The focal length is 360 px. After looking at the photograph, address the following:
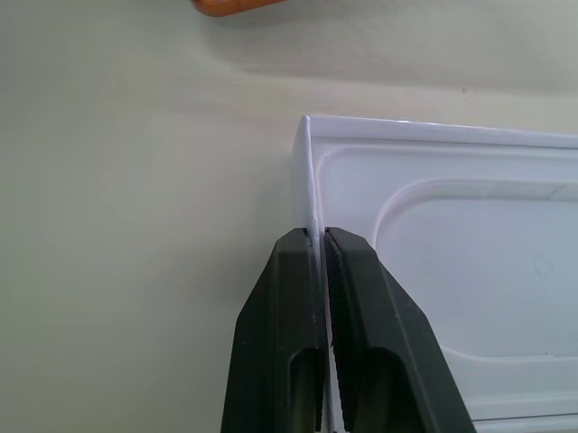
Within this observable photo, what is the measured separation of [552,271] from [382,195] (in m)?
0.060

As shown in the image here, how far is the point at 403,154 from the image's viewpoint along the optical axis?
0.385 ft

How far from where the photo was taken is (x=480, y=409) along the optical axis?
0.289ft

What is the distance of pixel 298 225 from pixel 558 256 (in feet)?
0.282

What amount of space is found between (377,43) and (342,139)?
99 millimetres

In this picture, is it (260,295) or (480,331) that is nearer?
(260,295)

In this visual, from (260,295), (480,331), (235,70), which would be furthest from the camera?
(235,70)

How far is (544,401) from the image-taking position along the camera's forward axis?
0.092 meters

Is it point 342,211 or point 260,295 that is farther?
point 342,211

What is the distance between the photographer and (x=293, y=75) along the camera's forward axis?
0.530 feet

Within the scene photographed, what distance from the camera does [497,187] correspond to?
11.9 centimetres

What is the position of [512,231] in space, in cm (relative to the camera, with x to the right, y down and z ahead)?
(7.5, 0.5, 11.6)

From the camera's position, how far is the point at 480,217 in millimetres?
116

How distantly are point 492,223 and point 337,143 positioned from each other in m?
0.057

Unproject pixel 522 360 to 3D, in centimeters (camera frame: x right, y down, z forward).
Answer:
(6.5, 3.9, 9.6)

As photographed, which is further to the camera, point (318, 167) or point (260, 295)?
point (318, 167)

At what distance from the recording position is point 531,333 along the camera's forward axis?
10.0 cm

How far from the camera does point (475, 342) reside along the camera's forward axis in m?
0.096

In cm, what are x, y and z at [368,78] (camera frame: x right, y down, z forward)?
(4.0, -6.6, 16.9)

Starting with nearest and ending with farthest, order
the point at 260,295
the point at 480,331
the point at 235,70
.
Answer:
the point at 260,295
the point at 480,331
the point at 235,70

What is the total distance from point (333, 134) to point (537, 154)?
0.245 feet

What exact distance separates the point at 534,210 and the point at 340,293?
0.093 meters

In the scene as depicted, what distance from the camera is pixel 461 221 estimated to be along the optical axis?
114 mm
